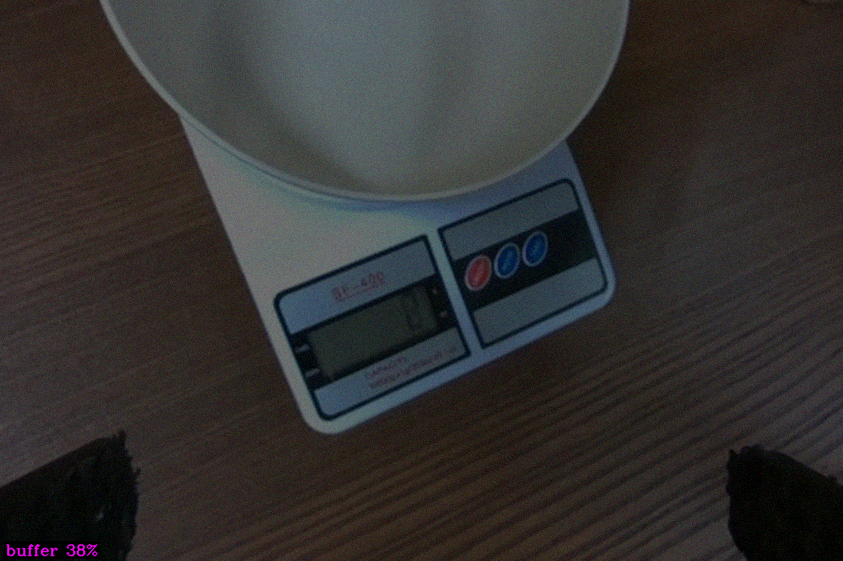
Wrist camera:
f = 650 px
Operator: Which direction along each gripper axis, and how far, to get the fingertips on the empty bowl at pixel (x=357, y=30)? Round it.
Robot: Shift 4 cm to the left, 4 cm up and 20 cm forward.
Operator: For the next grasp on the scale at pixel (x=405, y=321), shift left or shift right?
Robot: Looks like left.
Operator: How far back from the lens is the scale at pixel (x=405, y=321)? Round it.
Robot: Somewhere near 27 cm.
